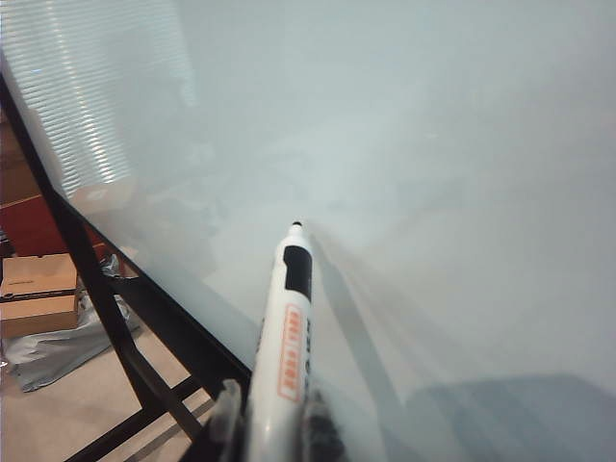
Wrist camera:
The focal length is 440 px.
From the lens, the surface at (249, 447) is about 0.1 meters away.
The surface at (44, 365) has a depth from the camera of 1.9 meters.
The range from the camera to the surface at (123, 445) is 1.4 meters.
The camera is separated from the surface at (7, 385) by 1.8 meters.
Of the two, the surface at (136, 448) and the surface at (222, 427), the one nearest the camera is the surface at (222, 427).
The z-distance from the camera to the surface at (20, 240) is 2.4 meters.
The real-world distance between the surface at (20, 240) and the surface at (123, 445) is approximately 1.5 meters.
